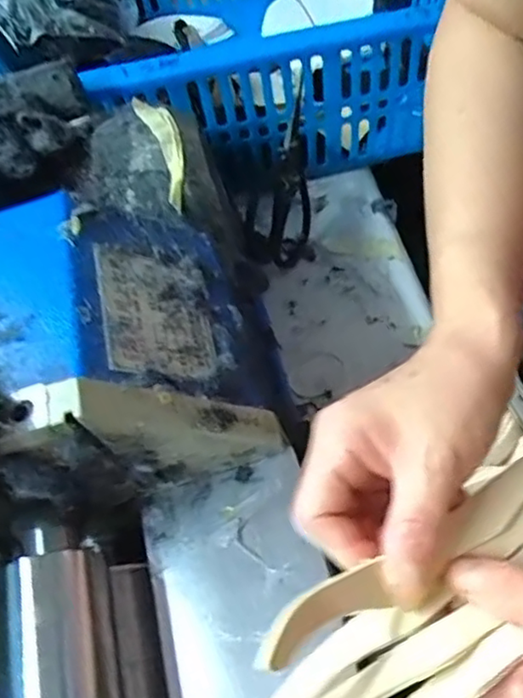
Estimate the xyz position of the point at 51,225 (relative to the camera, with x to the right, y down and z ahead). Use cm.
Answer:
(-10.7, -6.3, 35.2)

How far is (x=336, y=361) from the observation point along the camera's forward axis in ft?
1.849

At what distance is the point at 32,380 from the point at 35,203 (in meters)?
0.109

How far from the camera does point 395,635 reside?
225 mm

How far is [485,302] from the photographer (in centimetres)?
26.9

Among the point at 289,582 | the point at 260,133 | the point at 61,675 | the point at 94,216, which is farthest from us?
the point at 260,133

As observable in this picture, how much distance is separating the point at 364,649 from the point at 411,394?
0.095m

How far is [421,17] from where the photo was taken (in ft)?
1.721

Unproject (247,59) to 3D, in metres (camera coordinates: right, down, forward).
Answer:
(-0.009, -0.224, 0.521)

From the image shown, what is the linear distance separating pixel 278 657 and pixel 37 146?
0.358 metres

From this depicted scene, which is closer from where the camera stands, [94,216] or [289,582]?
[289,582]

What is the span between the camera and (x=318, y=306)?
592mm

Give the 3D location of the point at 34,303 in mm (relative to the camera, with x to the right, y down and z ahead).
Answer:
(-108, -21, 326)

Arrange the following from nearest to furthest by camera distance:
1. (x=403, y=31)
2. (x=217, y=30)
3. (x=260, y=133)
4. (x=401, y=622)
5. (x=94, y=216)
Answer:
1. (x=401, y=622)
2. (x=94, y=216)
3. (x=403, y=31)
4. (x=260, y=133)
5. (x=217, y=30)

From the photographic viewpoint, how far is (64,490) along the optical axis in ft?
0.978

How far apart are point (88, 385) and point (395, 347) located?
1.119 feet

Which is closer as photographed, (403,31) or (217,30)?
(403,31)

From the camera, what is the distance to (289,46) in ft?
1.694

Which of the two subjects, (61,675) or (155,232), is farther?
(155,232)

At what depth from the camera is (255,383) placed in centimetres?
58.8

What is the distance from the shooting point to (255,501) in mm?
329

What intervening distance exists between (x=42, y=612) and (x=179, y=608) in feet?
0.208

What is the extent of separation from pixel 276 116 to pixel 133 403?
1.289ft
